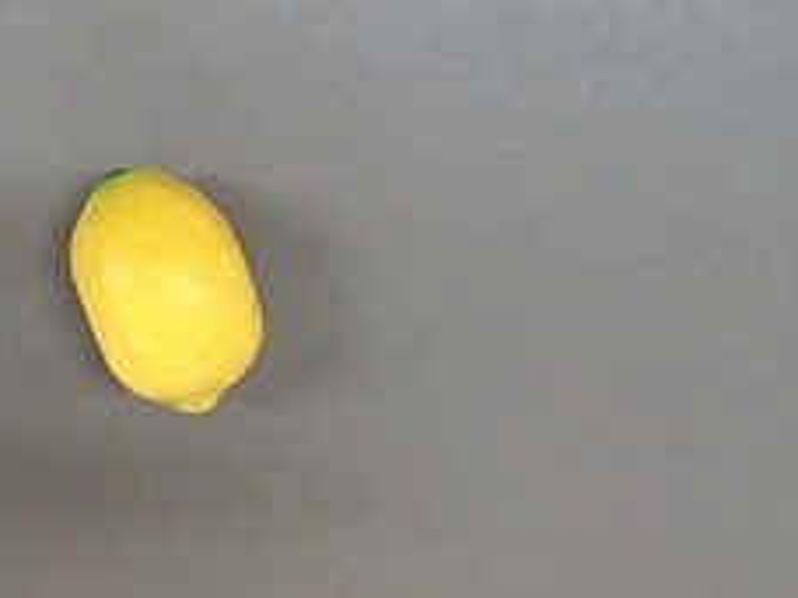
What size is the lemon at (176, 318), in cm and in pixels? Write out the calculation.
True span ≈ 9.0 cm
Opposite edges: (124, 174), (209, 407)
Apparent span = √((209 − 124)² + (407 − 174)²) = 248 px
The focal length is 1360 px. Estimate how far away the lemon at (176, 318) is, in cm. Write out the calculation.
Distance from the camera = focal length × true span ÷ apparent span = 1360 × 9.0 ÷ 248 = 49.4 cm
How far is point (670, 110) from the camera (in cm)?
50.9
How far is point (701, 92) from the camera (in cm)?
50.7
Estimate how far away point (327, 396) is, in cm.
54.0
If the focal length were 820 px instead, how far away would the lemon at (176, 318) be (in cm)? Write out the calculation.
Distance from the camera = focal length × true span ÷ apparent span = 820 × 9.0 ÷ 248 = 29.8 cm
